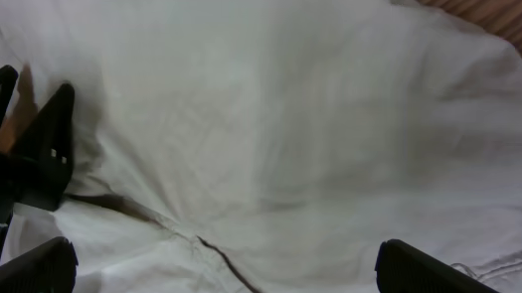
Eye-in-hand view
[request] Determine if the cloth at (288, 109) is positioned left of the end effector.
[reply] no
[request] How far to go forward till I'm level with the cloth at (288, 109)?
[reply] About 14.4 centimeters.
